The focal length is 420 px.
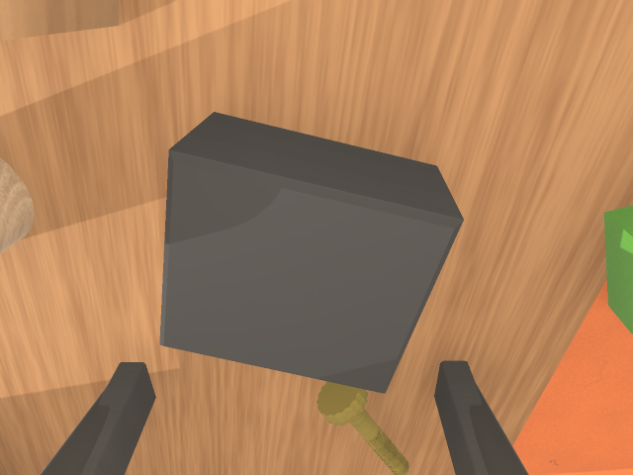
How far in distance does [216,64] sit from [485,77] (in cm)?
5.4

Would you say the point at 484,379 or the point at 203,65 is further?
the point at 484,379

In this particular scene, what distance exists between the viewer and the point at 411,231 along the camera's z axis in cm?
7.0

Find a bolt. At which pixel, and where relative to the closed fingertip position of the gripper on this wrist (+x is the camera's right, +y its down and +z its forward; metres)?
(347, 409), offset (0.015, 0.005, -0.010)

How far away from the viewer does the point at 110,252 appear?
11.2 centimetres

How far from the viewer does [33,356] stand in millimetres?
134

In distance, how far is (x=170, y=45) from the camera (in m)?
0.085

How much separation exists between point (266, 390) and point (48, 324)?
68 mm

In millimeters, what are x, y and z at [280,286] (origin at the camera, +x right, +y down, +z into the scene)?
(-7, 9, 78)

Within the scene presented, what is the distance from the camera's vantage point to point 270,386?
0.133 metres

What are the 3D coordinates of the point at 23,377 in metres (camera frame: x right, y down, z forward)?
(-0.096, 0.046, 0.139)

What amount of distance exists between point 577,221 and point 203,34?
3.59 inches

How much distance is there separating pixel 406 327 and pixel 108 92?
3.10 inches

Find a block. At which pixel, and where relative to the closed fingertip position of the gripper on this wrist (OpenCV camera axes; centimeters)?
(300, 250), offset (0.4, -4.0, -5.1)

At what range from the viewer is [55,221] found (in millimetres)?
108

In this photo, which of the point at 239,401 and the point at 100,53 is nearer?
the point at 100,53

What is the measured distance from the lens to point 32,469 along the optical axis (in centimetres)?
16.6

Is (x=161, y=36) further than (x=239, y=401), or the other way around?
(x=239, y=401)

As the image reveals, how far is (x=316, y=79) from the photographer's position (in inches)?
3.41
